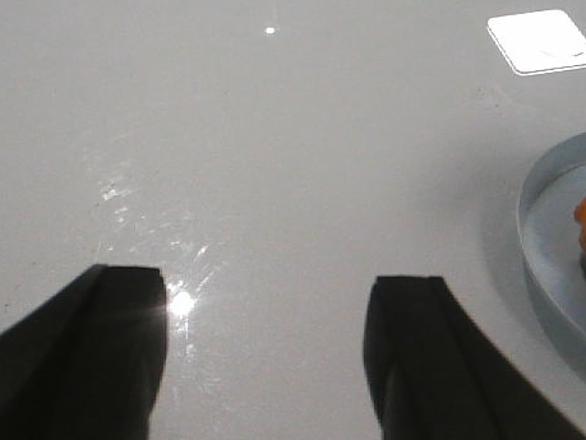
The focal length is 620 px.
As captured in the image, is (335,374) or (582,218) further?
(582,218)

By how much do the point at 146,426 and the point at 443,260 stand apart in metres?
0.300

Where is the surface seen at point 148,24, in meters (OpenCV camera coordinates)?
(-0.124, -0.167, 0.523)

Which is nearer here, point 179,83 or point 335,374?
point 335,374

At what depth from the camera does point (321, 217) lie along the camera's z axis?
39.7 centimetres

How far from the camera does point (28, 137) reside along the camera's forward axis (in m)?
0.442

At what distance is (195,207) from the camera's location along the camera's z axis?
40.2cm

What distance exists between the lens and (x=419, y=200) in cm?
40.5

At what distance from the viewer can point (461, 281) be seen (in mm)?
369

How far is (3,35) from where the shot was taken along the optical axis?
51.5 cm

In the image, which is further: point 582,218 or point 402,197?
point 402,197

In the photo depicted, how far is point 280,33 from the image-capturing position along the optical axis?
0.514 m

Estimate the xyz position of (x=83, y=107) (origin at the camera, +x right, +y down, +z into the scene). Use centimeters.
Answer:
(-15.7, -8.4, 46.1)

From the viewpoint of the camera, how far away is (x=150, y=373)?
0.102 meters

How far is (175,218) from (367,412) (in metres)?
0.164

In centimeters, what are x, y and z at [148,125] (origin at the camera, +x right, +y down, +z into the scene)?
(-10.5, -6.9, 44.9)

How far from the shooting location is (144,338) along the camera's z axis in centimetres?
9.6

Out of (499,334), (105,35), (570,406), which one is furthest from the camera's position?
(105,35)

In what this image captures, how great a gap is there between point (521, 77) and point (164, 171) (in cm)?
27.8

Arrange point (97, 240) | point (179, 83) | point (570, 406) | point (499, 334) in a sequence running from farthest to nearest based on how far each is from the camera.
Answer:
point (179, 83)
point (97, 240)
point (499, 334)
point (570, 406)

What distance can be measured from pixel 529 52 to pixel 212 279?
313 mm
